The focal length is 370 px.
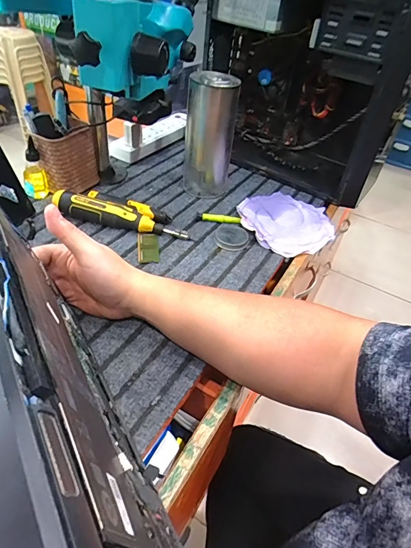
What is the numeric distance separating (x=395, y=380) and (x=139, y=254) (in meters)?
0.372

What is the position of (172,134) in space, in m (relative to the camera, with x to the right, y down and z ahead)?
(-0.077, -0.328, 0.846)

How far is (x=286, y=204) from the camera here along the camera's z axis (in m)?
0.671

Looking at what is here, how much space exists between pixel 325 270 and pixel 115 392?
1.203 m

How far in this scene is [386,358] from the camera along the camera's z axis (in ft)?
1.075

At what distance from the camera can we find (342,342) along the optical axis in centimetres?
36.5

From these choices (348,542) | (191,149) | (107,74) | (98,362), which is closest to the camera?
(348,542)

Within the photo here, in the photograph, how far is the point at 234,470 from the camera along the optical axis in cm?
58.9

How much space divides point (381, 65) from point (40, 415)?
684mm

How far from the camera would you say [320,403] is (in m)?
0.370

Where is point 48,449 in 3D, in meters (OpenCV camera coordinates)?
(-0.055, 0.061, 0.132)

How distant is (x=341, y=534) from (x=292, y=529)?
0.165 m

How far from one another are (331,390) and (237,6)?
70.4 cm

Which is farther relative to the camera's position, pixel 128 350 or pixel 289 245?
pixel 289 245

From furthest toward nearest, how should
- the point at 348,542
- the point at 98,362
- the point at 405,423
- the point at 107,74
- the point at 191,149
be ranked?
the point at 191,149 > the point at 107,74 > the point at 98,362 > the point at 348,542 > the point at 405,423

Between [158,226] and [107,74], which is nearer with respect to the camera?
[107,74]

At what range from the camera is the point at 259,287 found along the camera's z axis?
0.525m

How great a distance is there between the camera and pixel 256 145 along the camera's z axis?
89.9 centimetres

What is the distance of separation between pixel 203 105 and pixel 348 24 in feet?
0.898

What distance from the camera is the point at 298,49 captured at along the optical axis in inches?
29.99

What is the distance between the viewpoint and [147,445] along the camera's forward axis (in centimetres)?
35.2

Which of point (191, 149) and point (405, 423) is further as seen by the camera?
point (191, 149)

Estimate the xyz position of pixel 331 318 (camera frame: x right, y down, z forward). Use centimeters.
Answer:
(13.3, 4.6, 38.5)
